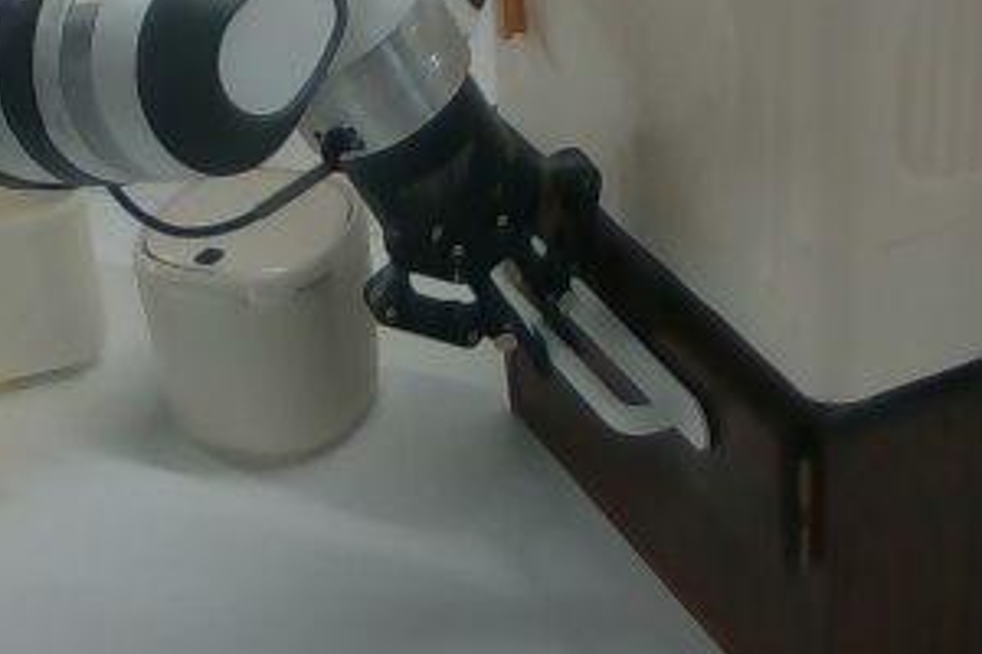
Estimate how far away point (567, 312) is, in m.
0.994
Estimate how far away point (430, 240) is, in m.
0.946
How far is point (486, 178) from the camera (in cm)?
91.0
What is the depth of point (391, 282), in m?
0.961
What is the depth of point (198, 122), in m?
0.773
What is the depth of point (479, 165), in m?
0.906
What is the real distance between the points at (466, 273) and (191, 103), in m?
0.229
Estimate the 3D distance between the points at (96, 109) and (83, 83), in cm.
1.1
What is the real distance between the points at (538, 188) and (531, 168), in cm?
1.1
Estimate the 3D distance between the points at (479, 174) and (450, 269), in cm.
6.6
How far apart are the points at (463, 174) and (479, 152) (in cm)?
1.3
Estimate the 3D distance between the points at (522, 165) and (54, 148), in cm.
23.8
